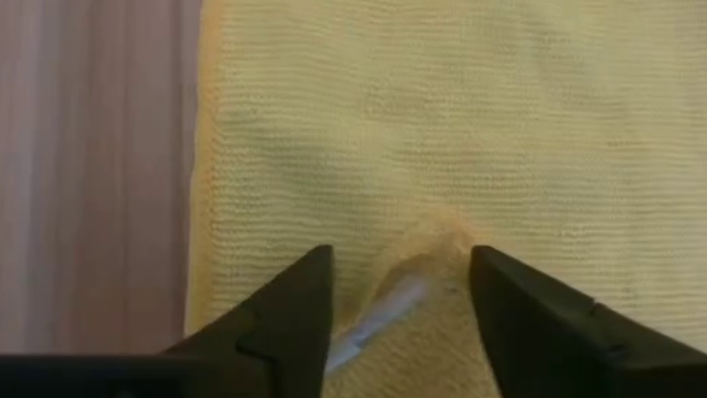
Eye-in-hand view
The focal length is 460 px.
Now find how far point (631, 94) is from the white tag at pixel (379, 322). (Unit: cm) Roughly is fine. 10
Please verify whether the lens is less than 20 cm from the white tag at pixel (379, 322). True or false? True.
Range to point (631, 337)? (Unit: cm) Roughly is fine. 6
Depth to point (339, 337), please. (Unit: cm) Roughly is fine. 11
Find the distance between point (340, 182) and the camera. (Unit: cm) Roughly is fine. 12
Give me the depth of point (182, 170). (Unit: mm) 111
